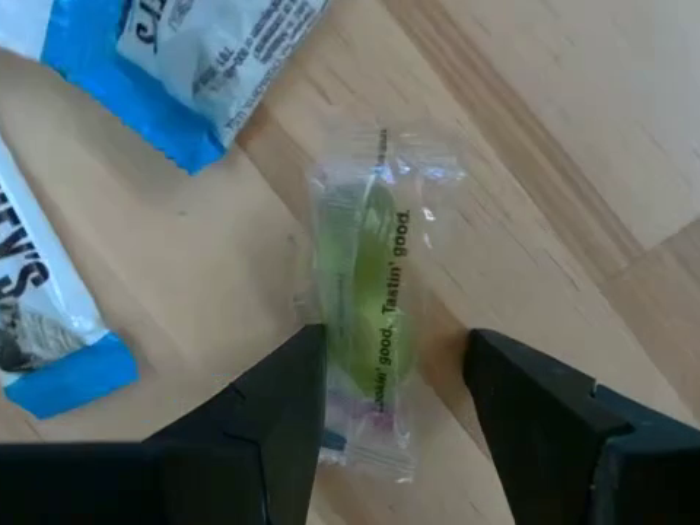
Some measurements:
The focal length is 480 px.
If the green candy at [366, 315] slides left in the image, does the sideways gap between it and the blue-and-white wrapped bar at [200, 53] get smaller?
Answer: Yes
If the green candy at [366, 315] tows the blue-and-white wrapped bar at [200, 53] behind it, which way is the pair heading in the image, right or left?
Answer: Right
